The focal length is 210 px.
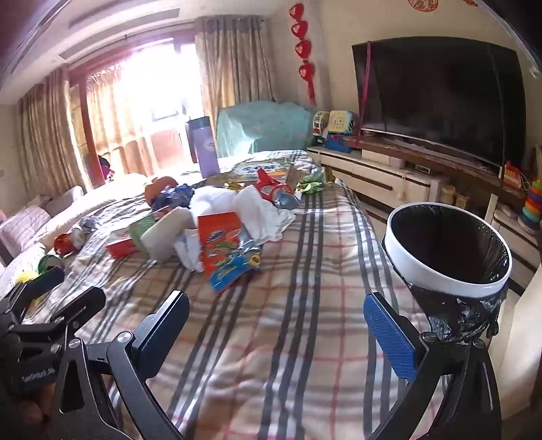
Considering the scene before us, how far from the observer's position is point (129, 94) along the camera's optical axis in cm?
229.3

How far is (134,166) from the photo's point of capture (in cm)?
296.0

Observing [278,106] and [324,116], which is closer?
[324,116]

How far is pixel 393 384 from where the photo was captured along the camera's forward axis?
0.342 ft

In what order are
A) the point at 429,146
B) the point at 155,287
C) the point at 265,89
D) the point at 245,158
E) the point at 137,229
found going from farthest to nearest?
1. the point at 265,89
2. the point at 429,146
3. the point at 245,158
4. the point at 137,229
5. the point at 155,287

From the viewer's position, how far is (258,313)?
7.40 inches

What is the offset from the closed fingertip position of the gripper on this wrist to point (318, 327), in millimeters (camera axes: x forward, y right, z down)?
(39, 37, 47)

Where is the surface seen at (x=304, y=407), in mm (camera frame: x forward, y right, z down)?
(108, 20, 124)

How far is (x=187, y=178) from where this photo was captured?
62.9cm

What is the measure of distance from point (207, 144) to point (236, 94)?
2.163 m

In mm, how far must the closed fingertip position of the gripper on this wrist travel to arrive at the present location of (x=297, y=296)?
79

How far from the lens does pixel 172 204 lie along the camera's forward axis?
15.00 inches

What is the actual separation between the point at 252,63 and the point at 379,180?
7.269 feet

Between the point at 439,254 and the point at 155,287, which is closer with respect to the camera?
the point at 155,287

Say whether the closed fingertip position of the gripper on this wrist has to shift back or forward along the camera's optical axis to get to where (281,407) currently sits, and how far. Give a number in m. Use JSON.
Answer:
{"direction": "back", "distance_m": 0.020}

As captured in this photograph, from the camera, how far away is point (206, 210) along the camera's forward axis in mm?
264

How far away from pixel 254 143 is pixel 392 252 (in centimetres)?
164.7

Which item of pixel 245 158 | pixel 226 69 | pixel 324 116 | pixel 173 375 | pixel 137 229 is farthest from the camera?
pixel 226 69

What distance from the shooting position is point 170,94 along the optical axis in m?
2.640

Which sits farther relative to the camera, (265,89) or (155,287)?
(265,89)

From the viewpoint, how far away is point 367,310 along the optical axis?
0.097m

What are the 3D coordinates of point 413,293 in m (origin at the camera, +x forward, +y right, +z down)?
(0.172, 0.141, 0.062)

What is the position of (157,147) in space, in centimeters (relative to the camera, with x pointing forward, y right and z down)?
(307.1, -210.3, -153.1)

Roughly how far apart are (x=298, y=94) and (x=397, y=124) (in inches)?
55.00

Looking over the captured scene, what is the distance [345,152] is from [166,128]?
3.174 meters

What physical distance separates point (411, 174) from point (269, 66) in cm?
234.0

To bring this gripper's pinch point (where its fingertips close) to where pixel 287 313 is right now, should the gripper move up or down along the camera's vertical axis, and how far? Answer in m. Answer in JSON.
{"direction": "down", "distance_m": 0.039}
